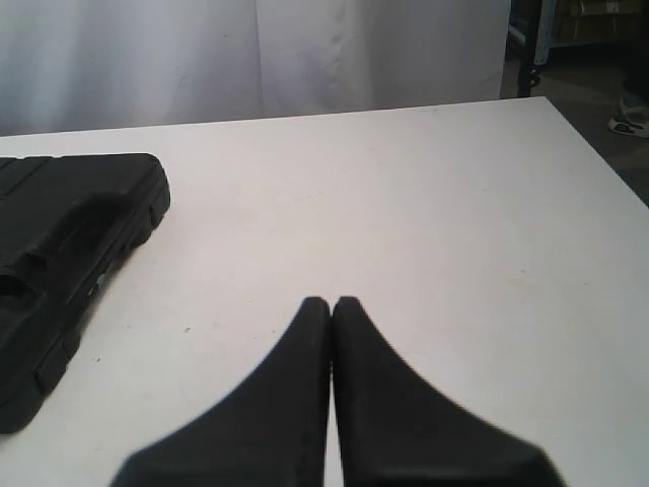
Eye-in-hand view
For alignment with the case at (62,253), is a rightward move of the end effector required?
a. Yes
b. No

b.

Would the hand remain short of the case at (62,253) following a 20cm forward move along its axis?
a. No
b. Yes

b.

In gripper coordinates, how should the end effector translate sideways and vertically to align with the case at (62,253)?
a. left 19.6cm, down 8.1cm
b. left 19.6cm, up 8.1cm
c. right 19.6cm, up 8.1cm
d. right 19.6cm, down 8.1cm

a.

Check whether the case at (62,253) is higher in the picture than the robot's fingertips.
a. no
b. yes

b.

